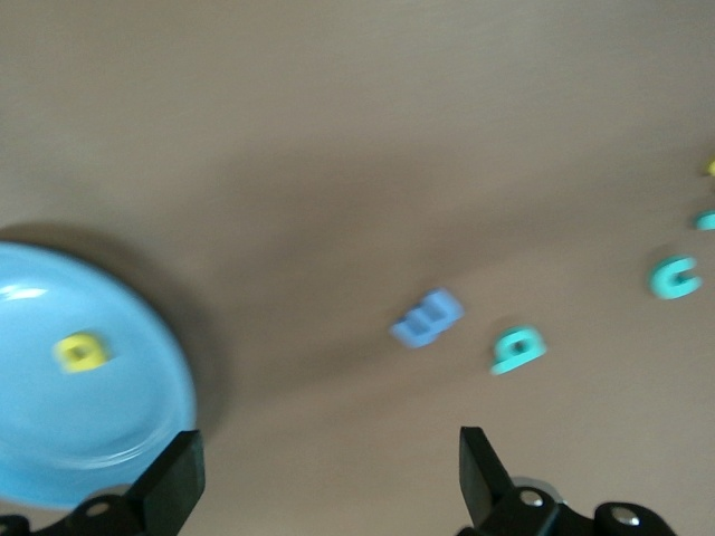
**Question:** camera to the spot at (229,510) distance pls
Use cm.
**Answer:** 34.0 centimetres

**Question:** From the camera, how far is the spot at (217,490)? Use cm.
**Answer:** 33.3 centimetres

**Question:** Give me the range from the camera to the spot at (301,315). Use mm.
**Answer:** 273 millimetres

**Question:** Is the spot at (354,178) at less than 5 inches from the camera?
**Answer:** No

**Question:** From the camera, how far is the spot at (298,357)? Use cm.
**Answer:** 28.5 centimetres

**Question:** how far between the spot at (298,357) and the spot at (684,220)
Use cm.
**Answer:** 24.5 centimetres

